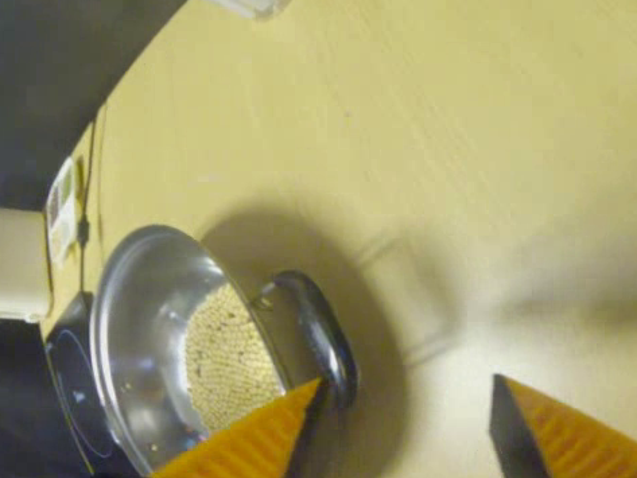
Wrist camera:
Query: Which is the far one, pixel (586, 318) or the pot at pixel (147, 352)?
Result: the pot at pixel (147, 352)
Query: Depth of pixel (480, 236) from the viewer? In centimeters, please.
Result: about 21.4 cm
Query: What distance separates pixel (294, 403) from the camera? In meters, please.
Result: about 0.130 m
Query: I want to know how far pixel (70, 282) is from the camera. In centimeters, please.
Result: about 64.7 cm
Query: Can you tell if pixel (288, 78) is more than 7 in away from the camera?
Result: yep
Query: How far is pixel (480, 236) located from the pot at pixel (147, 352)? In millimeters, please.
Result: about 313 mm
